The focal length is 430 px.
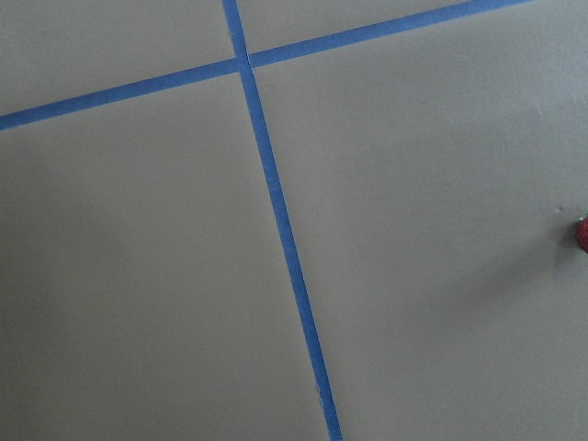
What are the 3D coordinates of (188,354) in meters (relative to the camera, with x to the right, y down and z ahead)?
(-0.081, 0.101, 0.330)

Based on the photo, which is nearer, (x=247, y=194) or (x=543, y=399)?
(x=247, y=194)

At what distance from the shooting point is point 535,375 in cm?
33.8

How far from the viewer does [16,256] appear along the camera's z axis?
1.048 feet

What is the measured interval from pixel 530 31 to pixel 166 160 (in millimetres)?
282

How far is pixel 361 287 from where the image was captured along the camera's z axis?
0.328 meters

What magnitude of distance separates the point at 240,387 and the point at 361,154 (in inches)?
7.94

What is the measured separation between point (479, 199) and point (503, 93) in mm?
80

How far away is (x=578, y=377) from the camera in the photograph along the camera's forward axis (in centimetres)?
33.9

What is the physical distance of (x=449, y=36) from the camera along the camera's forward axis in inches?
12.21

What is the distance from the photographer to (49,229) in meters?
0.318

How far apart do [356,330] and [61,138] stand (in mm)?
263

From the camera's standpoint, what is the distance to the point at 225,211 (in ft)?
1.049

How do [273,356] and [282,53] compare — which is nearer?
[282,53]

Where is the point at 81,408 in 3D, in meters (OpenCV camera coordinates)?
(-0.166, 0.145, 0.332)

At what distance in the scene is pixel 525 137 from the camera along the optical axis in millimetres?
319

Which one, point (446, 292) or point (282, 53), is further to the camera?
point (446, 292)

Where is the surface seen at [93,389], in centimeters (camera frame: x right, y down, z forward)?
(-15.6, 12.9, 33.1)

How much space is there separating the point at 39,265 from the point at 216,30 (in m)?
0.218

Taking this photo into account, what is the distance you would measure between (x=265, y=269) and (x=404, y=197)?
11.8 cm

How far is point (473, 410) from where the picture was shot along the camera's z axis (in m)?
0.340
